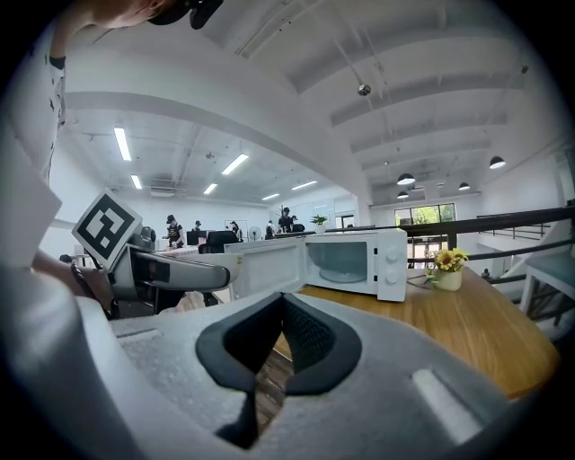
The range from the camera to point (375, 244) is 439mm.
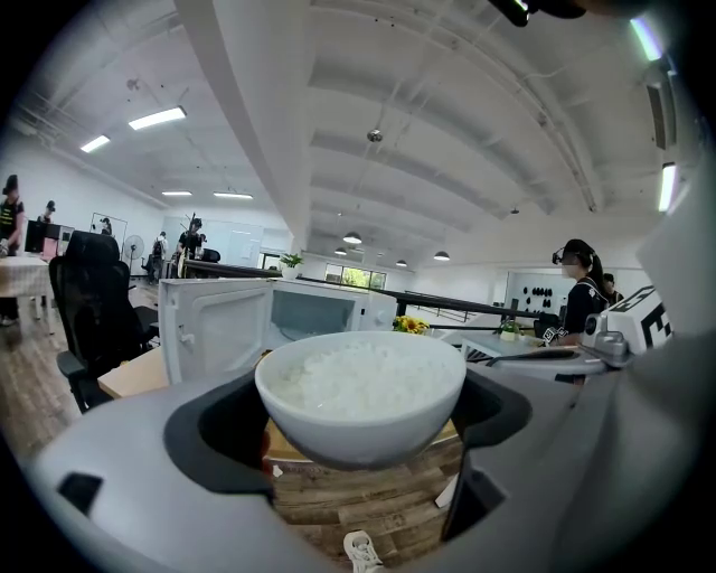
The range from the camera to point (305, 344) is 108mm.
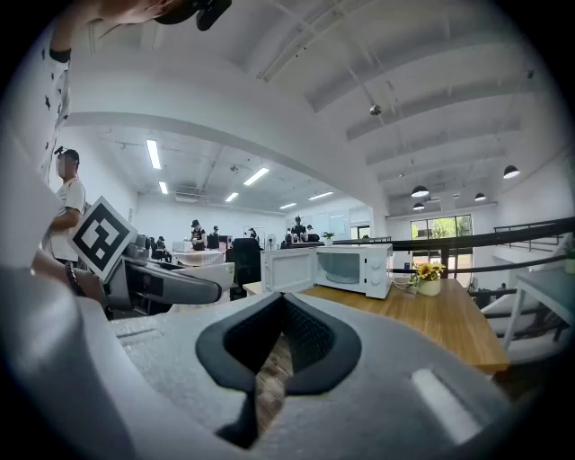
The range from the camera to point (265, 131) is 1491mm.
